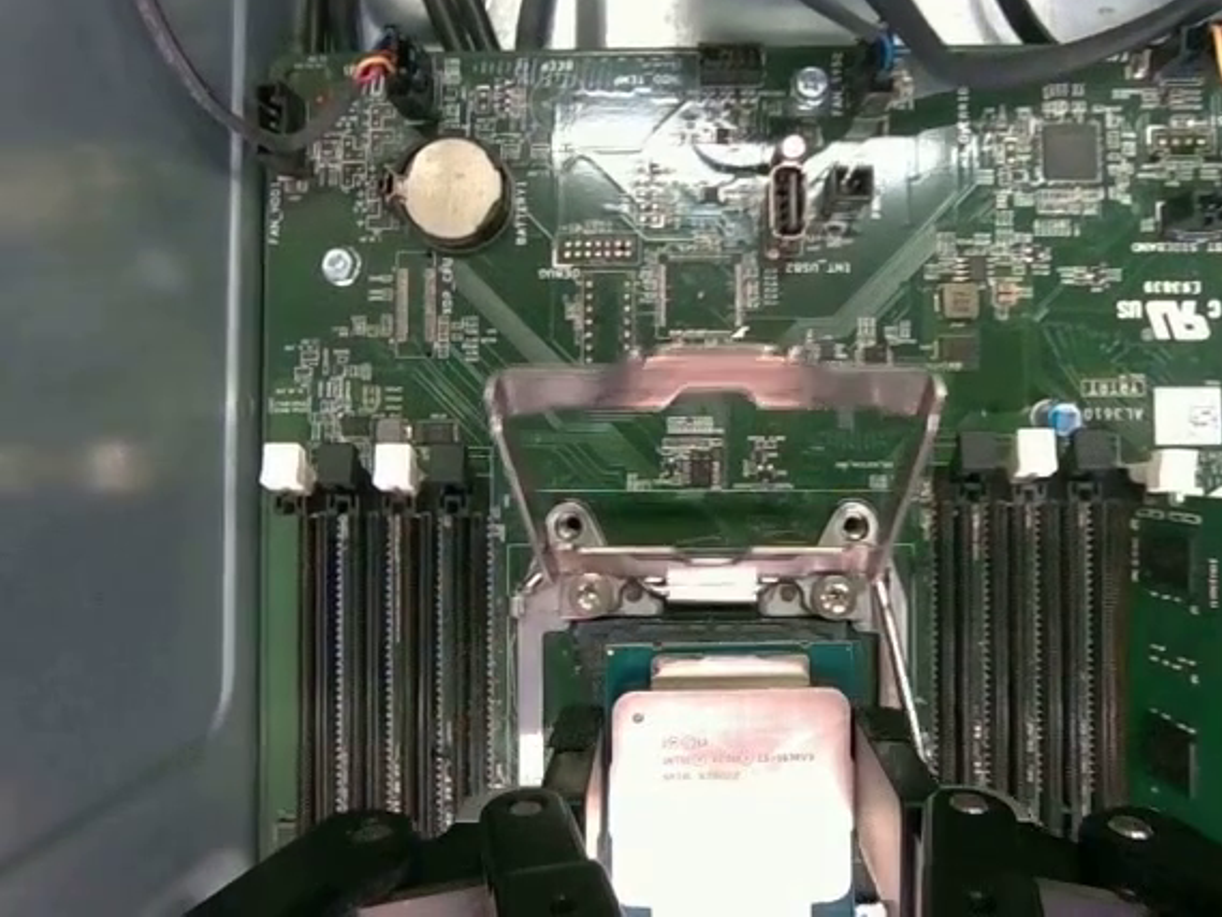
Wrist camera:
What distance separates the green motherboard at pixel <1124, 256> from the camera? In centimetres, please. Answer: 16.8 cm.
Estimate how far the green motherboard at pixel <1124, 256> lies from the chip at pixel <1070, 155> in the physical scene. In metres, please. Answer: 0.023 m.
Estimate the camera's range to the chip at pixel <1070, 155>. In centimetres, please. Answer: 16.8 cm.
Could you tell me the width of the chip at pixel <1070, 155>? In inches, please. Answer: 0.4 in.
